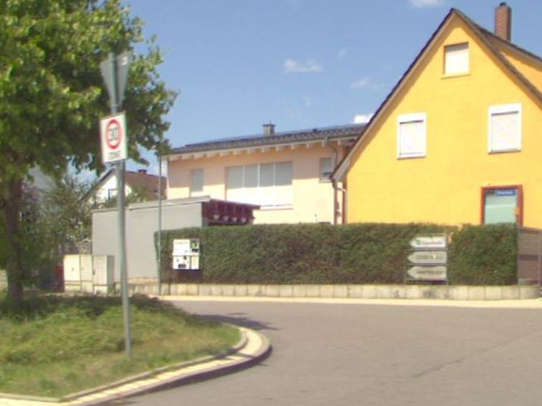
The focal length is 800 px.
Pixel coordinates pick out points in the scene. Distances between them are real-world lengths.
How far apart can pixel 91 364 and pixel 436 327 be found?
8.34 m

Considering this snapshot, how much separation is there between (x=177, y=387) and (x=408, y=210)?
21.5 meters

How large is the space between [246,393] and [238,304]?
1509 centimetres

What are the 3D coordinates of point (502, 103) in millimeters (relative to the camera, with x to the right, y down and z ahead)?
(8036, -3293, 28426)

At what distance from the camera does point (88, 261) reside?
31.1 m

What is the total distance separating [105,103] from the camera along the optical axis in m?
14.9

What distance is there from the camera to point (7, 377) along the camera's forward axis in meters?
9.94

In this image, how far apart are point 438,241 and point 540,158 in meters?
5.62

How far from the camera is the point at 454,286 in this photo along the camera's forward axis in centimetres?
2403

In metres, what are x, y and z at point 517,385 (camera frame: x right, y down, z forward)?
(2.86, 2.02, 9.19)

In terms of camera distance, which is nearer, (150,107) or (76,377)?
(76,377)

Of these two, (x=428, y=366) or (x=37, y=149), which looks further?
(x=37, y=149)

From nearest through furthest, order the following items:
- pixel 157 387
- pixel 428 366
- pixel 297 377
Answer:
pixel 157 387 → pixel 297 377 → pixel 428 366

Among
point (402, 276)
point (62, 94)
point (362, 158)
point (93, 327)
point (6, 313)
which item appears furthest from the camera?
point (362, 158)

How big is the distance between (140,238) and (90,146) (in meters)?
18.6

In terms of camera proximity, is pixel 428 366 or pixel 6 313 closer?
pixel 428 366

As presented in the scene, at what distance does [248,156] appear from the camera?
38138 millimetres

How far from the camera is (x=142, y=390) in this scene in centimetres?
928

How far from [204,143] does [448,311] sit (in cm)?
2294

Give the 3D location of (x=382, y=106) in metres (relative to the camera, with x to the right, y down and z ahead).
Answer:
(4.22, -3.46, 30.81)

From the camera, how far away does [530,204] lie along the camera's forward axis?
2758 centimetres

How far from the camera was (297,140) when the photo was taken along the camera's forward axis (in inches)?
1399

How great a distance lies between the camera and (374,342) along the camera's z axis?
13.9m
